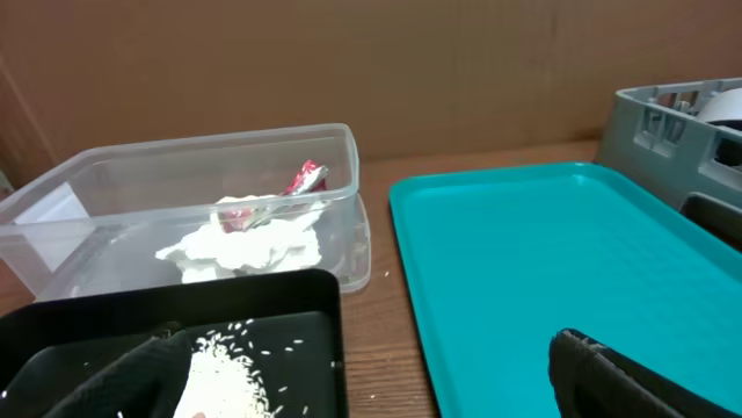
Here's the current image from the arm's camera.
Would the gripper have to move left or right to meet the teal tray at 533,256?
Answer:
Right, as far as I can tell.
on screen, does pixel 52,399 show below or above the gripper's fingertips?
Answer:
In the frame, pixel 52,399 is below the gripper's fingertips.
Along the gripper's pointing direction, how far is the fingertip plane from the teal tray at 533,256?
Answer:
25.0 cm more.
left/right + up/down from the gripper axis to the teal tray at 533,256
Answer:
You'd move 16.4 cm to the right and 13.6 cm down.
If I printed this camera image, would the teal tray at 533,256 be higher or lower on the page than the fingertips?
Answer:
The teal tray at 533,256 is higher in the camera image.
